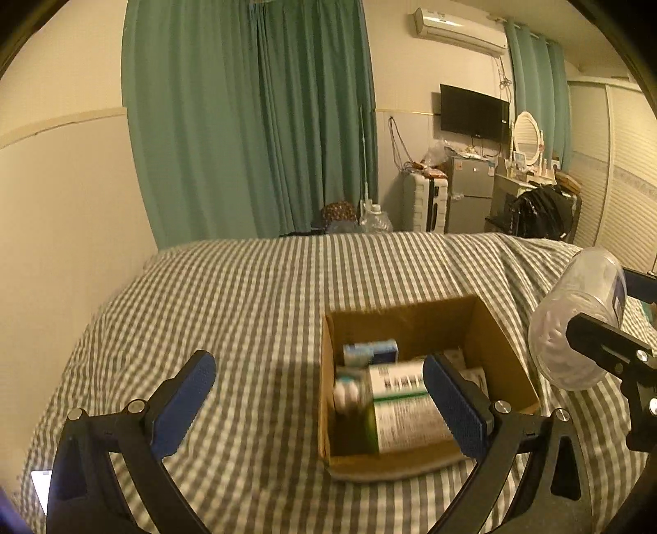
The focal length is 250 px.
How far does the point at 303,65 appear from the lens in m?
1.587

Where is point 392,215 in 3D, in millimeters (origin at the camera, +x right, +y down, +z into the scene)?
(665, -602, 2186)

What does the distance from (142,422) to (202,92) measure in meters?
1.354

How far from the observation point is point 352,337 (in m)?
0.328

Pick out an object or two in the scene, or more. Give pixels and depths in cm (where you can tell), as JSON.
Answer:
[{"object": "jar", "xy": [558, 342]}, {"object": "bed", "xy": [246, 296], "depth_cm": 49.8}, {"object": "single open cardboard box", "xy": [505, 362], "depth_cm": 22.2}]

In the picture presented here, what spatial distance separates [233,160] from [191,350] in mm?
1247

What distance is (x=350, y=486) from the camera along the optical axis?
0.692ft

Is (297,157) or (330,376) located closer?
(330,376)

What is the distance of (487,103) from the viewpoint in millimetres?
1418

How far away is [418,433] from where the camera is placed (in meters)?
0.164

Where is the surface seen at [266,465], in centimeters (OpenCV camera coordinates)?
(-6.1, 21.4, 23.2)

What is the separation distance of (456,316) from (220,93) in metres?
1.499

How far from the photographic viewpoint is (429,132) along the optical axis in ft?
5.684

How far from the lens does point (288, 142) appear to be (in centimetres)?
196.7

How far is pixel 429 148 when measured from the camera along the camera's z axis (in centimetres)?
179.9

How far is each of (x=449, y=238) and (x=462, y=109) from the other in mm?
1851

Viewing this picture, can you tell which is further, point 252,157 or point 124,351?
point 252,157

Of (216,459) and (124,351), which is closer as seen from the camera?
(216,459)
